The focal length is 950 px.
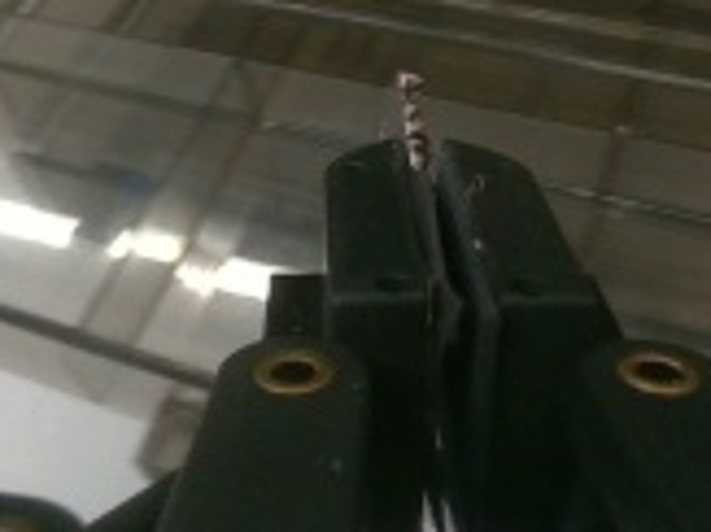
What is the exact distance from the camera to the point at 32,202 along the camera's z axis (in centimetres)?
28.1

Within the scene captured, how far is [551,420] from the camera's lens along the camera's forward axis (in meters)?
0.081

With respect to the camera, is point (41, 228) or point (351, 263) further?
point (41, 228)

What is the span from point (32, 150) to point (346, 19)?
11.1 centimetres

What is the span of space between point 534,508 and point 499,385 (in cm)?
1.2

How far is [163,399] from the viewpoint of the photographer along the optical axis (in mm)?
144

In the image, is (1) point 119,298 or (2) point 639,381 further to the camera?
(1) point 119,298

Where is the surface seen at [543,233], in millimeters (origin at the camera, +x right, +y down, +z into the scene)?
(17, -3, 88)

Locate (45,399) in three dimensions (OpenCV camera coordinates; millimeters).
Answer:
(-79, 34, 245)

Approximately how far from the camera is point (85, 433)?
0.783 feet

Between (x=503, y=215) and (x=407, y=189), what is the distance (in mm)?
12

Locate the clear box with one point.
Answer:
(625,67)

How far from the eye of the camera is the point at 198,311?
10.02 inches

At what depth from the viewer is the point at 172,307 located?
0.839 ft

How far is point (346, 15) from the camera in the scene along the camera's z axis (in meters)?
0.162

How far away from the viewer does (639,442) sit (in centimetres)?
6.6

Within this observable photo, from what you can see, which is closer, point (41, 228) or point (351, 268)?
point (351, 268)
